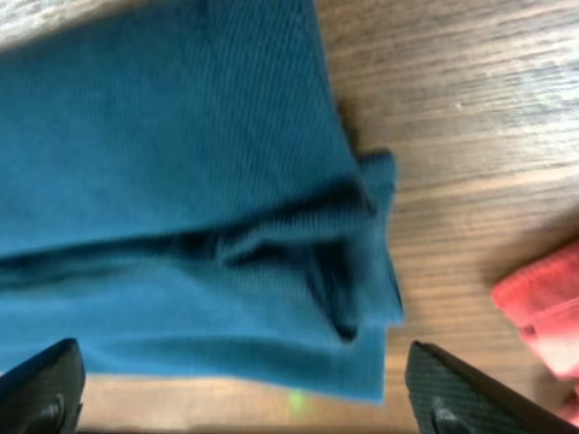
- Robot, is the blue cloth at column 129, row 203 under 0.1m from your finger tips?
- Yes
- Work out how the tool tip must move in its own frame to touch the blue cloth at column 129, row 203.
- 0.035m left / 0.028m up / 0.031m forward
